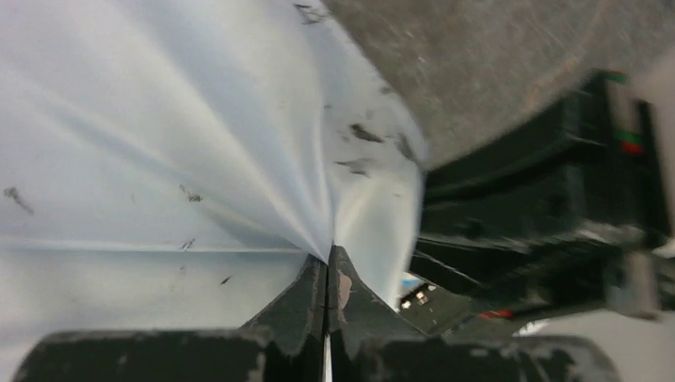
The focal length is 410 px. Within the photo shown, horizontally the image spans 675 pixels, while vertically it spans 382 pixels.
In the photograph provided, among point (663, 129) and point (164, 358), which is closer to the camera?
point (164, 358)

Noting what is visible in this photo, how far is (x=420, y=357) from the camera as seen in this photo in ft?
0.103

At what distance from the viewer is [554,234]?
0.123 meters

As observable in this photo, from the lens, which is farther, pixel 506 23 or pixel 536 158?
pixel 506 23

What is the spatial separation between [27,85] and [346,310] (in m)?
0.290

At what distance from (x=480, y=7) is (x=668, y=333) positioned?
484mm

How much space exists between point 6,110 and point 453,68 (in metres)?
0.347

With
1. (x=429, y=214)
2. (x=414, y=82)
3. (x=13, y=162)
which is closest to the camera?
(x=429, y=214)

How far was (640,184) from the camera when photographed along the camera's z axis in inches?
4.87

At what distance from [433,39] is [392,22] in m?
0.042

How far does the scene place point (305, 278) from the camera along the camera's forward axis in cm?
10.7

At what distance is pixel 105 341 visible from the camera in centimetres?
3.2

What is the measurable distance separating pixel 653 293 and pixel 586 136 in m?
0.050

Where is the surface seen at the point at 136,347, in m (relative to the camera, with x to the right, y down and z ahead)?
(-0.016, 0.013, 0.032)

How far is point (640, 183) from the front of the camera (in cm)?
12.4

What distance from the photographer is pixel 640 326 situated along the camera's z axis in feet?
1.653

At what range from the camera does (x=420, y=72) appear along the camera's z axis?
1.200ft

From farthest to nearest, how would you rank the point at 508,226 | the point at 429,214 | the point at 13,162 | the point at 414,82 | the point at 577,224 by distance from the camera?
the point at 414,82
the point at 13,162
the point at 429,214
the point at 508,226
the point at 577,224

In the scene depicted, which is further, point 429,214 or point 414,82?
point 414,82

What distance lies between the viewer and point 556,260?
138mm

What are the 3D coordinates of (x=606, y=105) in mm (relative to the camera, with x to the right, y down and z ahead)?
(85, -27, 129)

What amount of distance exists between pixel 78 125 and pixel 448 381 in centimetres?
31.2

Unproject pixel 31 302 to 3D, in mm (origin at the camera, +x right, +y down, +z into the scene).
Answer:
(-222, 81, 287)
